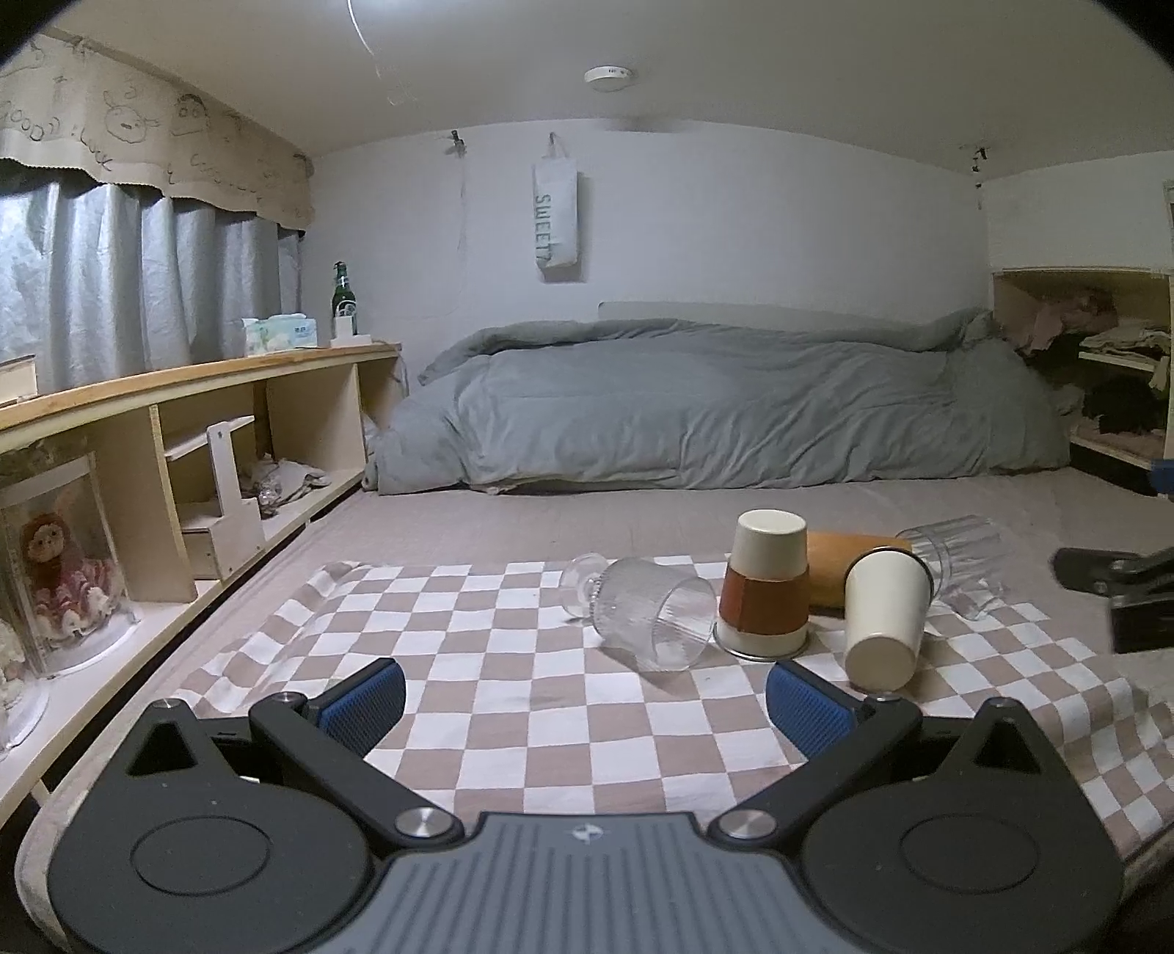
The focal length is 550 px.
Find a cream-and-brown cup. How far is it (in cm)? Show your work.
Pixel: (764, 604)
Edge pixels: (756, 659), (781, 511)
Apparent span = √((781 − 756)² + (659 − 511)²) = 150 px
Actual span ≈ 11.8 cm
Depth = focal length × actual span ÷ apparent span = 550 × 11.8 ÷ 150 = 43.3 cm
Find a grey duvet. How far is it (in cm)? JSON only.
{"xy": [540, 402], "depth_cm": 114.3}
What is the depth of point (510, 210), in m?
1.308
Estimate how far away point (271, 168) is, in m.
1.016
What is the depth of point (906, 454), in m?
1.145
